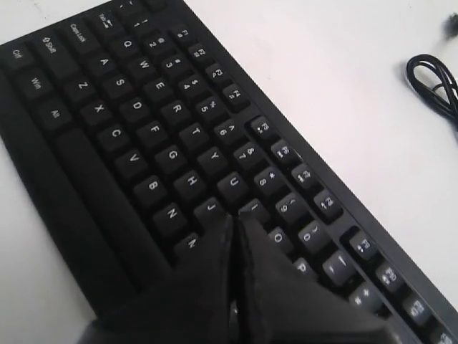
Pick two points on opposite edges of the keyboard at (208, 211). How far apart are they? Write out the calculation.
Actual size ≈ 14.8 cm
Endpoints: (95, 312), (297, 133)
Apparent size = √((297 − 95)² + (312 − 133)²) = 270 px
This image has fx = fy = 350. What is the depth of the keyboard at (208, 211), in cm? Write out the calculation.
Depth = focal length × actual size ÷ apparent size = 350 × 14.8 ÷ 270 = 19.2 cm
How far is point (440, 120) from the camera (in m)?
0.273
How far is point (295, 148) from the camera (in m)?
0.214
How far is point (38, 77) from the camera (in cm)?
21.1
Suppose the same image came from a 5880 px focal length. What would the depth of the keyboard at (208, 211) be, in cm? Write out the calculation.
Depth = focal length × actual size ÷ apparent size = 5880 × 14.8 ÷ 270 = 322.3 cm
